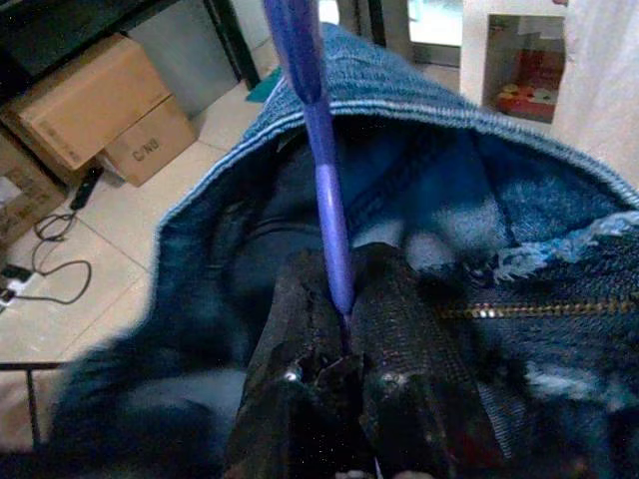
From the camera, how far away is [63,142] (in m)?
1.171

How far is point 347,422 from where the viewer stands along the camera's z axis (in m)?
0.062

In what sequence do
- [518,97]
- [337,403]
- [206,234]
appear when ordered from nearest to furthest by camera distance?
1. [337,403]
2. [206,234]
3. [518,97]

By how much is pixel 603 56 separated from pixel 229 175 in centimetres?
51.8

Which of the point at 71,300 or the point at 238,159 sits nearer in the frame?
the point at 238,159

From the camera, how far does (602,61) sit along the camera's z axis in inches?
17.83

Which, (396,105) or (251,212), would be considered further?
(251,212)

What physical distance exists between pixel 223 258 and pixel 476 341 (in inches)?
3.48

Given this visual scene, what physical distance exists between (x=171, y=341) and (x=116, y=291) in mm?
1068

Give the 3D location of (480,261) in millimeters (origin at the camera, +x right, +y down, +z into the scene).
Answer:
(51, 8, 127)

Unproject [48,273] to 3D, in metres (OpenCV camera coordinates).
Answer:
(-0.813, 0.114, 1.212)

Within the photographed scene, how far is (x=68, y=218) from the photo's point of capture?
4.506 feet

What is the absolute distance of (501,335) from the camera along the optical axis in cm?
12.4

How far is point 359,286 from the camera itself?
72mm

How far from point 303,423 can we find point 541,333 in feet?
0.306

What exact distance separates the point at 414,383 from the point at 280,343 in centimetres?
2.1

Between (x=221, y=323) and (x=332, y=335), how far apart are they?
8.9 centimetres

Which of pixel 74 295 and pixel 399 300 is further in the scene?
pixel 74 295

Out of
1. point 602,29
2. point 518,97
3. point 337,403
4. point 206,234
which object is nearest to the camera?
point 337,403

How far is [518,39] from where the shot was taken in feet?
2.810

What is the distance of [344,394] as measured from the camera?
6.1 cm

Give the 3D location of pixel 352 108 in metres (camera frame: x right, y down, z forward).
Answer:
(0.008, -0.029, 0.091)

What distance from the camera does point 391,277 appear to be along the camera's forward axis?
7.1 cm
